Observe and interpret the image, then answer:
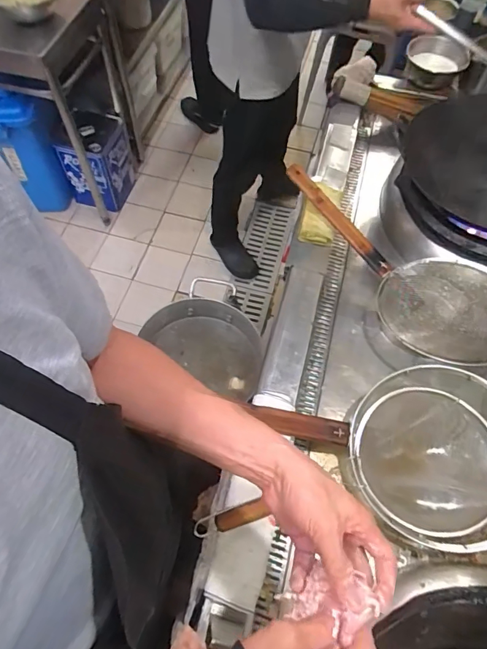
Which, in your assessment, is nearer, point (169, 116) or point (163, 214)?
point (163, 214)

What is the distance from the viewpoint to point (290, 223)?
1.885m

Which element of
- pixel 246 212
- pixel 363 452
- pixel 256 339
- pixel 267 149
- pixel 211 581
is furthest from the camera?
pixel 246 212

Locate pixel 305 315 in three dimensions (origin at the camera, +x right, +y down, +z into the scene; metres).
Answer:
(0.127, -0.019, 0.893)

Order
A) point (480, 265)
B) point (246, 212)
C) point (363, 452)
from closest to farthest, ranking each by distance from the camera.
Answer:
point (363, 452) → point (480, 265) → point (246, 212)

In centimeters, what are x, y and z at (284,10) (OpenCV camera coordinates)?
(9.0, -68.8, 91.9)

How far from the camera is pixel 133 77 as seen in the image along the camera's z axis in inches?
78.52

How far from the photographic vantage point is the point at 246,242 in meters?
1.899

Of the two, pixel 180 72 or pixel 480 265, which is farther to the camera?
pixel 180 72

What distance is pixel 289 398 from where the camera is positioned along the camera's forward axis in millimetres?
793

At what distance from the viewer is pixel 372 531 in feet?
1.418

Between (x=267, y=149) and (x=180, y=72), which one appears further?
(x=180, y=72)

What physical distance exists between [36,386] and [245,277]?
5.303 ft

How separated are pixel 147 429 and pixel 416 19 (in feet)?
3.155

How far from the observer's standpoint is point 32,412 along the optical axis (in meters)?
0.267

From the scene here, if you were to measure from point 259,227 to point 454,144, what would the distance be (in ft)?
3.172

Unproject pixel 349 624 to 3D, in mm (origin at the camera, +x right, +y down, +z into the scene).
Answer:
(88, 250, 370)

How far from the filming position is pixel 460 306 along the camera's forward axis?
3.011 feet

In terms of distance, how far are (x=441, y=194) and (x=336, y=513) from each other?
3.008 feet

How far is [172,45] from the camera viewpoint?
2.196m

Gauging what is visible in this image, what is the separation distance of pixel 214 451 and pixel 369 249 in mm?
640

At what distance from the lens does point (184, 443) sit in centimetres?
46.8

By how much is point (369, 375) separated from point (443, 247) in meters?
0.334
